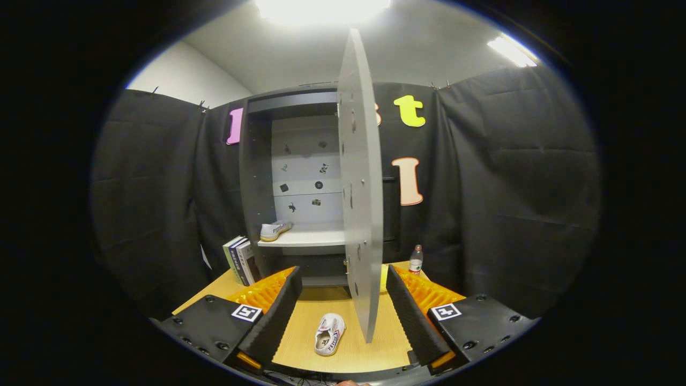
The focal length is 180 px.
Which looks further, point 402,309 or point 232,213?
point 232,213

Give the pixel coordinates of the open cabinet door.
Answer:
(360, 187)

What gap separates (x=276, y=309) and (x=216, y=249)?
91.4 cm

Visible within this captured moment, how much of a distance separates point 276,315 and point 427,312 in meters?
0.081

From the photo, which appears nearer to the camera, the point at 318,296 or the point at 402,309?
the point at 402,309

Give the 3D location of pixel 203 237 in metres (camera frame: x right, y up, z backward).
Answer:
(-0.758, -0.227, -0.671)

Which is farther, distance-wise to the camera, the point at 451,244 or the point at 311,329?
the point at 451,244

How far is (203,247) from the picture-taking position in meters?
0.678

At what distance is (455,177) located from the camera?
66.4 centimetres

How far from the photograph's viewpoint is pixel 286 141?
20.80 inches

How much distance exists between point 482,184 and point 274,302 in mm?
846

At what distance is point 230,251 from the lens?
0.475 meters

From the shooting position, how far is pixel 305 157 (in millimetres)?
545

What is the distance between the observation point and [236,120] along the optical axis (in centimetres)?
60.1

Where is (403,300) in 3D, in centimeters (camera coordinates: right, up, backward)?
(3.7, -7.6, -9.3)

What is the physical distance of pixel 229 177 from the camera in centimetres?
64.9

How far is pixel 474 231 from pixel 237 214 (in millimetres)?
1070

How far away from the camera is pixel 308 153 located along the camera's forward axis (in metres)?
0.543
